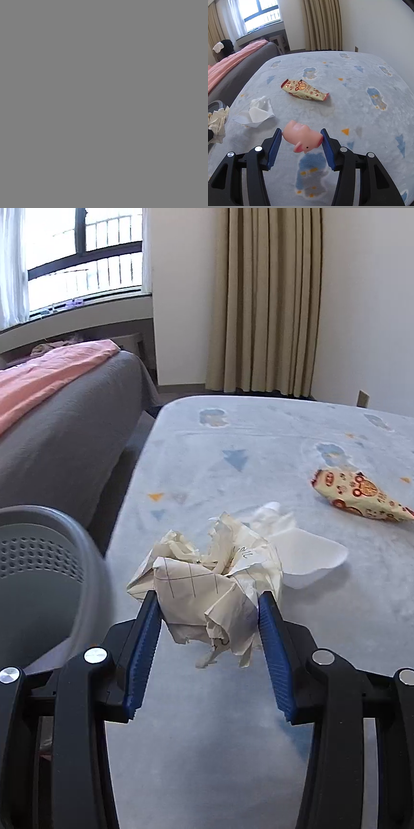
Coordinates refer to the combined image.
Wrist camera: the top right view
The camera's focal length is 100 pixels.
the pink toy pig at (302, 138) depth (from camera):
103 mm.
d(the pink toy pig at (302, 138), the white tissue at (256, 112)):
141 mm.
